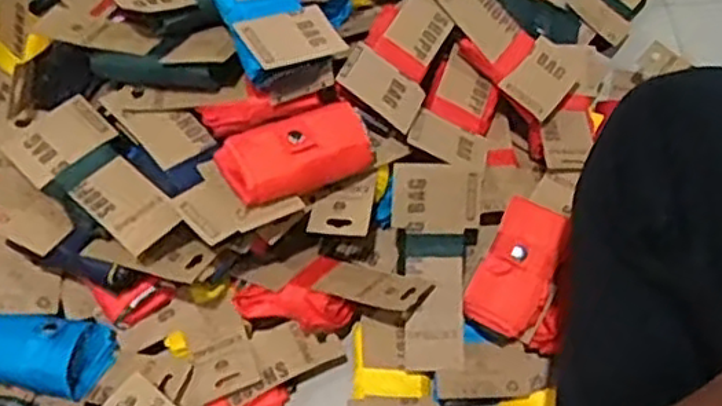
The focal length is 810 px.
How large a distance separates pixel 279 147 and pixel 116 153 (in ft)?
0.467

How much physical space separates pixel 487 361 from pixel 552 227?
0.378 ft

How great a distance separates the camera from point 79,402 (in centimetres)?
63.6

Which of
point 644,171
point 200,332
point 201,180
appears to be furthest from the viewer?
point 200,332

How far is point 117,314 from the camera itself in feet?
2.152

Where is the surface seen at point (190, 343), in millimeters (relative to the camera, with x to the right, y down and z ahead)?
(-129, 107, 667)

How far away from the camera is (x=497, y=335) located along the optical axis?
633 mm

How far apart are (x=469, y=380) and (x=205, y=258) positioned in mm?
218

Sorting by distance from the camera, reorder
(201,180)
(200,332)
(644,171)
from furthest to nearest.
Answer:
(200,332), (201,180), (644,171)

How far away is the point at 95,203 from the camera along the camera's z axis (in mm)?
623

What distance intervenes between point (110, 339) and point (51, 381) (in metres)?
0.052

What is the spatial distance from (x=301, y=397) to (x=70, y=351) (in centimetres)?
17.1

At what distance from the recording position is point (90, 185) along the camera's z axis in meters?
0.635

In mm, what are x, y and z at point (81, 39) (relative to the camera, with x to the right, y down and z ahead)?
(-208, -125, 645)

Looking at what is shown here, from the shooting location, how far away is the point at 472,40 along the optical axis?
2.262 feet

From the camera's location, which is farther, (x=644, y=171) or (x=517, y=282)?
(x=517, y=282)

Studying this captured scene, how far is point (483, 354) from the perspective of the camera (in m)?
0.639

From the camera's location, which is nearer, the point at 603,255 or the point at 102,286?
the point at 603,255

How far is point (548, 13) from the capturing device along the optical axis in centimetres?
77.1

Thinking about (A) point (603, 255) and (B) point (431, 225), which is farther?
(B) point (431, 225)

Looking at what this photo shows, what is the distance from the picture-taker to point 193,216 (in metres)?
0.591

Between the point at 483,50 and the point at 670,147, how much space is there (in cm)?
29.0

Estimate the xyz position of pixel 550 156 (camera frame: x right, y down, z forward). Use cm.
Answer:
(16.0, -3.9, 67.3)
